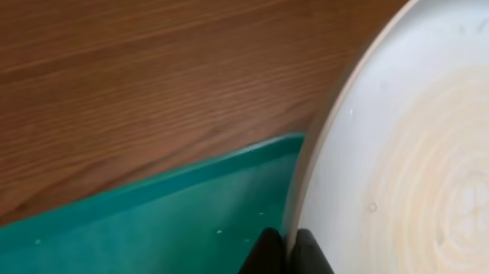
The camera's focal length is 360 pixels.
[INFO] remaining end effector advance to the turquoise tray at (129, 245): 5.1 inches
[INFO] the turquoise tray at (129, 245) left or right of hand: left
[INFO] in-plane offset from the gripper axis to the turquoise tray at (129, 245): 4.6 inches left, then 5.2 inches down
